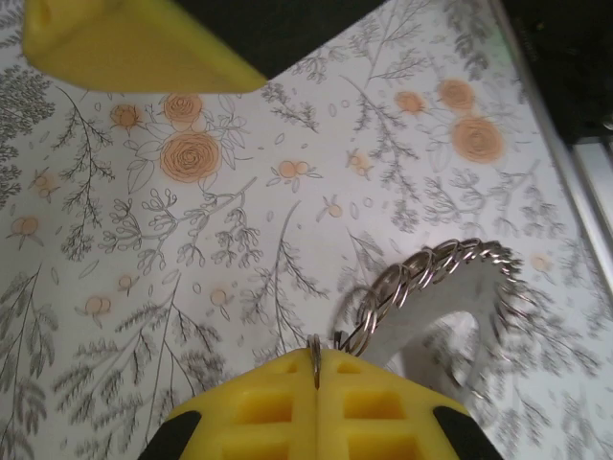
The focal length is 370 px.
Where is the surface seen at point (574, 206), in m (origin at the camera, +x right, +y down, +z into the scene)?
(0.183, -0.017, 0.255)

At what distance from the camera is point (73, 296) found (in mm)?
211

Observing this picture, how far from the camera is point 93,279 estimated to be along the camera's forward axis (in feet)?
0.706

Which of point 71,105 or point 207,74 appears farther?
point 71,105

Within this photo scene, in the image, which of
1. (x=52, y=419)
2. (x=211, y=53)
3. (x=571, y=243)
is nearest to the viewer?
(x=211, y=53)

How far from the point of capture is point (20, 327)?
0.666 feet

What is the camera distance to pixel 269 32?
0.065 meters

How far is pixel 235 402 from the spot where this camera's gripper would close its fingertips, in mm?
30

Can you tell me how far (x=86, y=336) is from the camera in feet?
0.669

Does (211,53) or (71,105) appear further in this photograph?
(71,105)

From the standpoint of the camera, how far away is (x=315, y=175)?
249mm

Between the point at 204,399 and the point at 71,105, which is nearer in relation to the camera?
the point at 204,399

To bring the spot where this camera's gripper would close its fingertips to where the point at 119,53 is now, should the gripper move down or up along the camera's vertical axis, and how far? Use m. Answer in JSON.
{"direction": "up", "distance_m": 0.063}

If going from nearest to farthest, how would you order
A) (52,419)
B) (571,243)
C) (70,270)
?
(52,419), (70,270), (571,243)

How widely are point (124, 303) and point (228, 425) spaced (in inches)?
6.98

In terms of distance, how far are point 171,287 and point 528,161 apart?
0.839 ft

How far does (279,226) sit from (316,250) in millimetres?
28

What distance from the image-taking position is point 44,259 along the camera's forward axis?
21.7 cm

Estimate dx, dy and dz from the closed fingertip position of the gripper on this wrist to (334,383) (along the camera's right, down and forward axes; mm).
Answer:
(3, -5, -21)

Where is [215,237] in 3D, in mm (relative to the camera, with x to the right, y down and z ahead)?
(-58, 4, 229)

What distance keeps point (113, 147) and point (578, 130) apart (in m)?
0.328

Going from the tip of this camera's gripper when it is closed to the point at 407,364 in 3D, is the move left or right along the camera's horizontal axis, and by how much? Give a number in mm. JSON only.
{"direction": "right", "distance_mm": 53}

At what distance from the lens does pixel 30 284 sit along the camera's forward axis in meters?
0.211

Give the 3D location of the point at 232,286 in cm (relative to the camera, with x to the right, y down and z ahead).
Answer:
(-4.6, 3.3, 22.0)

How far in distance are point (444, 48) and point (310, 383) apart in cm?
30.7

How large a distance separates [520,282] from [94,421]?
0.835 ft

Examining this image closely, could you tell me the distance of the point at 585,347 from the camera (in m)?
0.221
